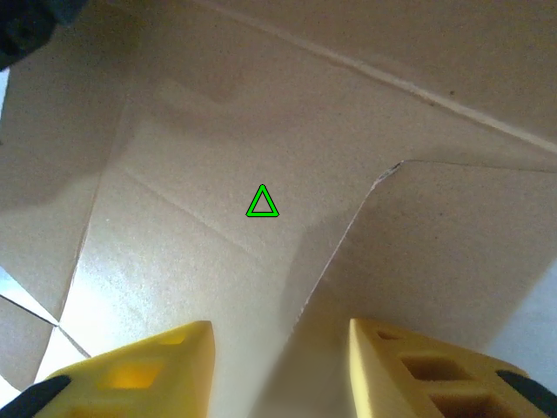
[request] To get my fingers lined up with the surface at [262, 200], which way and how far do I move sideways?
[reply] 5mm left.
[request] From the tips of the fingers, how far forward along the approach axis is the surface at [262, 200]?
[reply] Approx. 23mm.
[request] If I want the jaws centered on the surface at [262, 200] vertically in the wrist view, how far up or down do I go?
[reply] 31mm up.
